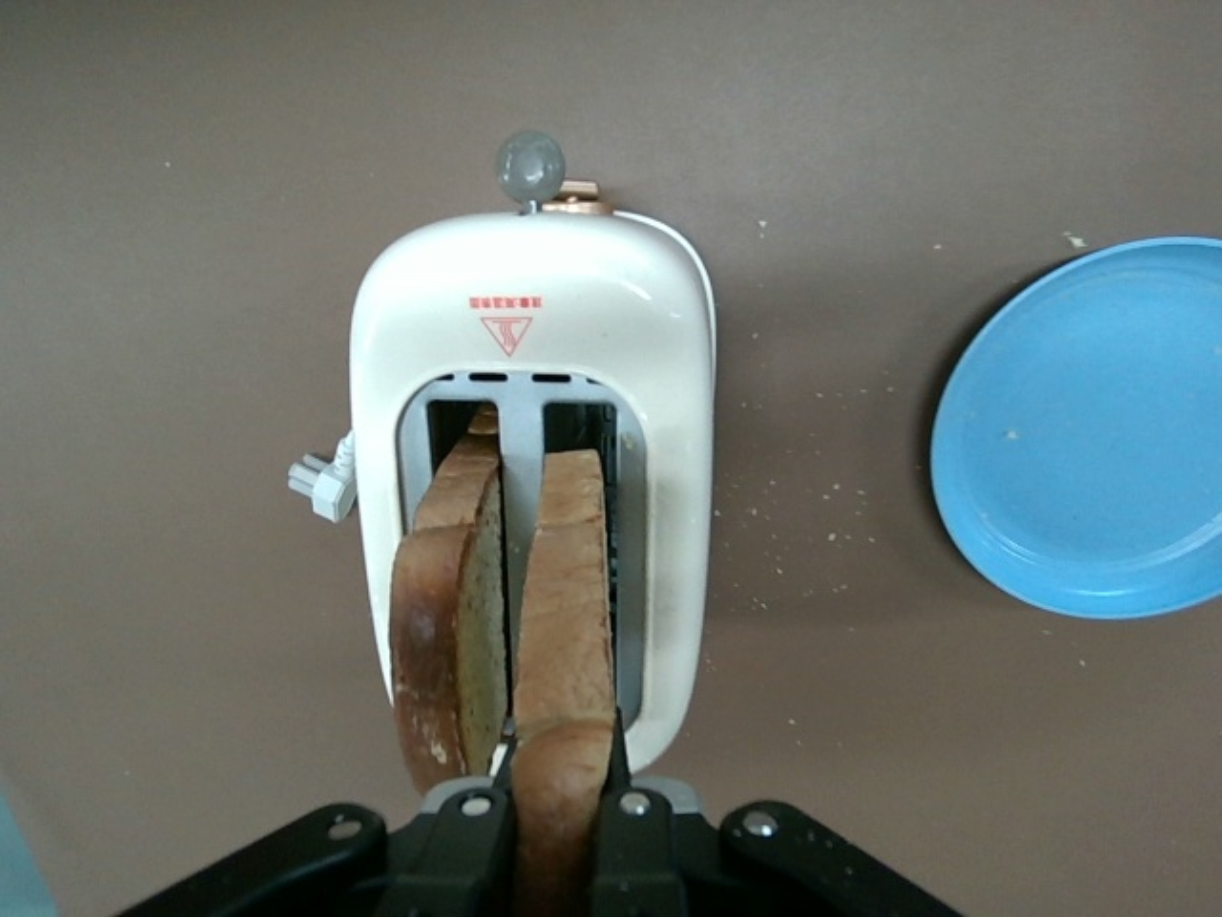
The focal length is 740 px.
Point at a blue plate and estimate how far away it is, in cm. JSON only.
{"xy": [1075, 467], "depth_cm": 39.3}
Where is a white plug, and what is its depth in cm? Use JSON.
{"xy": [329, 482], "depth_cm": 41.9}
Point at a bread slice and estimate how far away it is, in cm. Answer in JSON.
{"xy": [566, 688], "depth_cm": 13.4}
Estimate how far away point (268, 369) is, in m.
0.428
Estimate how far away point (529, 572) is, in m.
0.170
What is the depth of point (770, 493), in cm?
42.1
